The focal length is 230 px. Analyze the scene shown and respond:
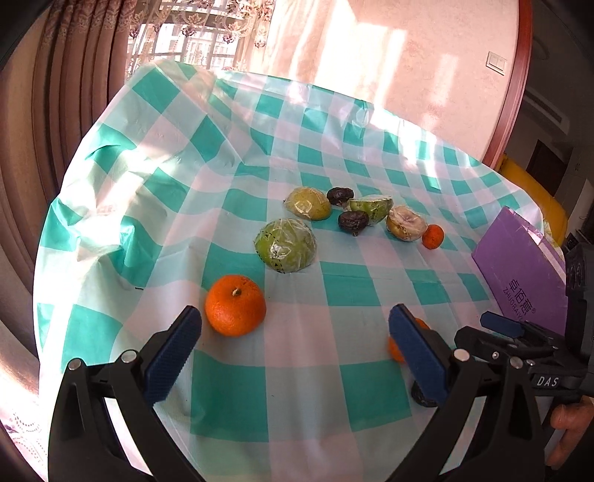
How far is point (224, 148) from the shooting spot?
0.33 m

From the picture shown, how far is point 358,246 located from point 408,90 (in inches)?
36.09

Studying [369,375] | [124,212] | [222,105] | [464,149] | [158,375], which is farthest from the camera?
[464,149]

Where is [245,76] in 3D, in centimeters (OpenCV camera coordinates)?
(-11.9, -39.5, 42.7)

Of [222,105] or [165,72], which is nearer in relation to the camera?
[165,72]

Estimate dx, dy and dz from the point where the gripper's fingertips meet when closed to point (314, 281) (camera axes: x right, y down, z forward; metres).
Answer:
(0.018, 0.001, 0.084)

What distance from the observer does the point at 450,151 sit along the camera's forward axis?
1.790 feet

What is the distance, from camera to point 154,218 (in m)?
0.20

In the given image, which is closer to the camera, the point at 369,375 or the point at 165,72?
the point at 369,375

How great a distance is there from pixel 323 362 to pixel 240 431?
8.0cm

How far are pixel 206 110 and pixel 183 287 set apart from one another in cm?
27.0

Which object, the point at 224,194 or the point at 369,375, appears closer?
the point at 369,375

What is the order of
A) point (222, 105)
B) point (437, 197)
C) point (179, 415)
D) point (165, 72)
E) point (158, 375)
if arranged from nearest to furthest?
point (158, 375), point (179, 415), point (165, 72), point (222, 105), point (437, 197)

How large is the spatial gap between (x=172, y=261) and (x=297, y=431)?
0.17 m

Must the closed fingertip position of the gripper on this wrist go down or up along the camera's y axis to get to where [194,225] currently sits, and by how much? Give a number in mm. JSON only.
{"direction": "up", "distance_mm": 54}

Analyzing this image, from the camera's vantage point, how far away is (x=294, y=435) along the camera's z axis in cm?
10.7

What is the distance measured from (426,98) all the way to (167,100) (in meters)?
0.97

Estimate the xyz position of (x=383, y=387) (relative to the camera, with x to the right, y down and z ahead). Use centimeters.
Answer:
(6.8, 11.2, 14.3)

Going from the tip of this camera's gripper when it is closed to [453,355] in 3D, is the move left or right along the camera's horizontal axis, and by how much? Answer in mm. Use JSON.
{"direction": "right", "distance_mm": 57}

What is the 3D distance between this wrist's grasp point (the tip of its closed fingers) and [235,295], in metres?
0.04

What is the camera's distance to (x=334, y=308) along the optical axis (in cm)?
19.6

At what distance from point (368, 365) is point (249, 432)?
104mm

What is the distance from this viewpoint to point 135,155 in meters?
0.20

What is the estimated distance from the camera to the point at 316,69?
79.5 cm

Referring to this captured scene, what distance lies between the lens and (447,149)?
544 millimetres

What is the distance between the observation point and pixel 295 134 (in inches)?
18.58

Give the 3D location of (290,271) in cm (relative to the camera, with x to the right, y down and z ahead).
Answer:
(-0.5, 2.6, 21.4)
